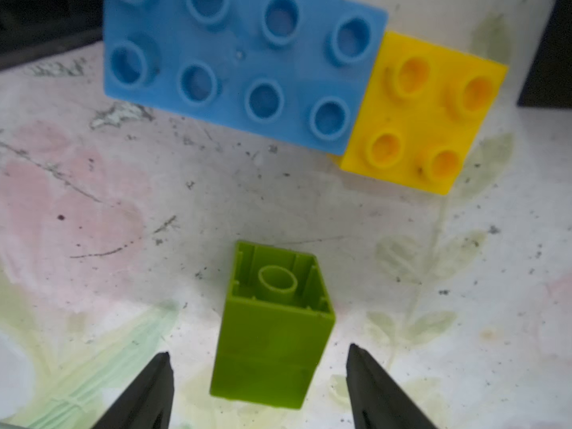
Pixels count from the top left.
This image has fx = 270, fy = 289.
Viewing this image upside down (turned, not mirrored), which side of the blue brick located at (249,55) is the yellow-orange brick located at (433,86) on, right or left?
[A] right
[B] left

B

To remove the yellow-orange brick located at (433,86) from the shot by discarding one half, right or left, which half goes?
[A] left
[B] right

B

